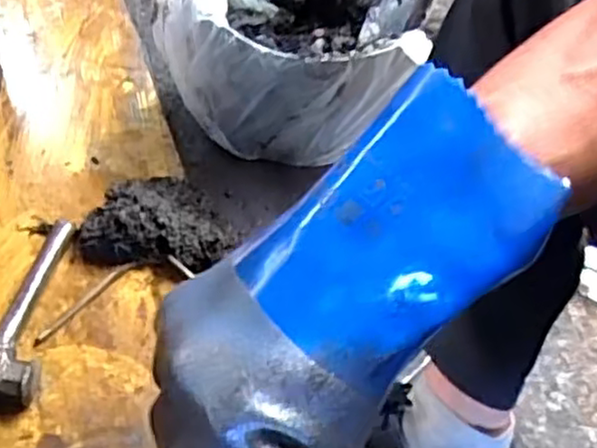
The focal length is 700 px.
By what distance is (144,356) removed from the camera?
72.7 cm

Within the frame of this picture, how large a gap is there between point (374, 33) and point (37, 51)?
18.64 inches

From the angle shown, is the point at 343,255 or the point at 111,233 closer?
the point at 343,255

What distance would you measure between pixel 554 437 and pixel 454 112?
0.588 metres

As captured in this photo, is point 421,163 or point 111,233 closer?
point 421,163

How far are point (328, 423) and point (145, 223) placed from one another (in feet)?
1.789

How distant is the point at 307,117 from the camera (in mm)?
821

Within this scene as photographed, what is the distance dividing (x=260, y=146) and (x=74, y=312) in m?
0.309

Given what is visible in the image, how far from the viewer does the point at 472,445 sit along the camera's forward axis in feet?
2.027

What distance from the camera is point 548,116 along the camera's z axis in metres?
0.309

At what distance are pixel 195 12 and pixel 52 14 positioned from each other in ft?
1.170

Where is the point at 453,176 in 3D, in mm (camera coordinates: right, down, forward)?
(54, -17, 265)

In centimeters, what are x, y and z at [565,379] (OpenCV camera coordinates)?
(27.3, 16.3, 79.9)

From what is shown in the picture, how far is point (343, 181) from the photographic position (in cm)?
26.9

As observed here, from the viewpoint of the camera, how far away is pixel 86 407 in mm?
686

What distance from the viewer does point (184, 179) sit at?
84.6 centimetres

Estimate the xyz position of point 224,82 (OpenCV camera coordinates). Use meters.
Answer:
(-0.087, -0.163, 0.795)

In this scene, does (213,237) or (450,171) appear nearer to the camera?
(450,171)

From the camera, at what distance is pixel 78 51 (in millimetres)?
961

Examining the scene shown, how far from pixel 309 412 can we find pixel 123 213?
55.1cm

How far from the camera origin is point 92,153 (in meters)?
0.875
